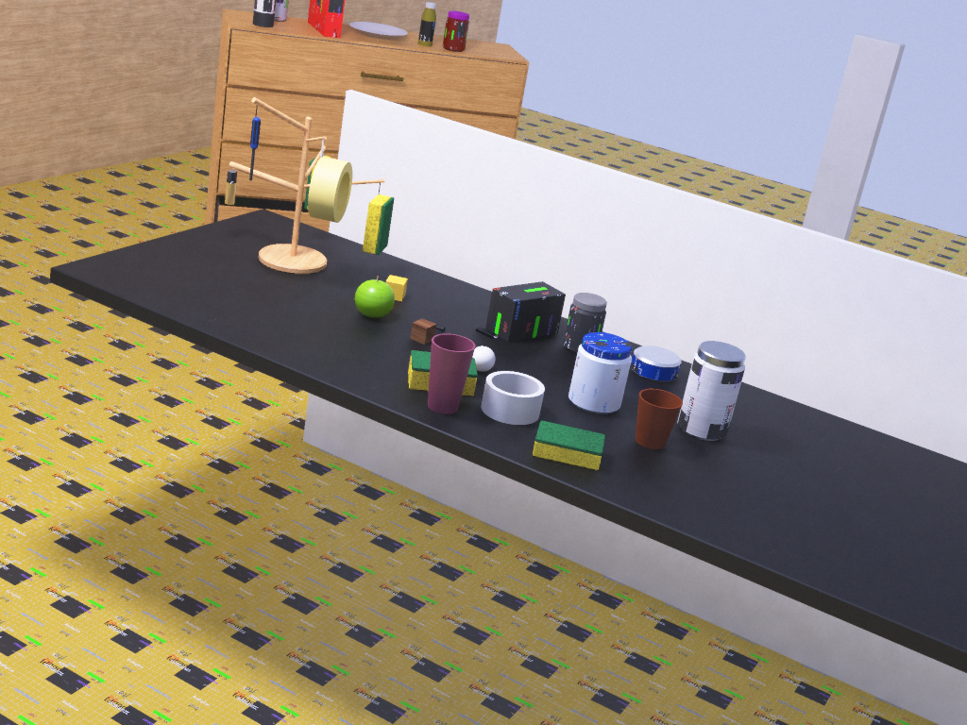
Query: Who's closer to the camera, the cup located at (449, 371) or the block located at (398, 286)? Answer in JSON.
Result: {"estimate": "cup"}
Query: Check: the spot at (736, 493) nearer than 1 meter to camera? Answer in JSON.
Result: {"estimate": false}
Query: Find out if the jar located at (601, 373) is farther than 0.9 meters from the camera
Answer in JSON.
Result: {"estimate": true}
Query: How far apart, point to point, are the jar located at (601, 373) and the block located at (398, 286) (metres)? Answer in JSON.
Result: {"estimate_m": 0.50}
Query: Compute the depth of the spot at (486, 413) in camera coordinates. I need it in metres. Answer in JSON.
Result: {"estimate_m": 2.04}
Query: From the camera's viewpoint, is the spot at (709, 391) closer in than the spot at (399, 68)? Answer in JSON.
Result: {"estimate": true}
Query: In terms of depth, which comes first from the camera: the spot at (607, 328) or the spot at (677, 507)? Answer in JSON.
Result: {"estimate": "spot at (677, 507)"}
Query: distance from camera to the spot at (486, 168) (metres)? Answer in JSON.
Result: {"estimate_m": 2.79}
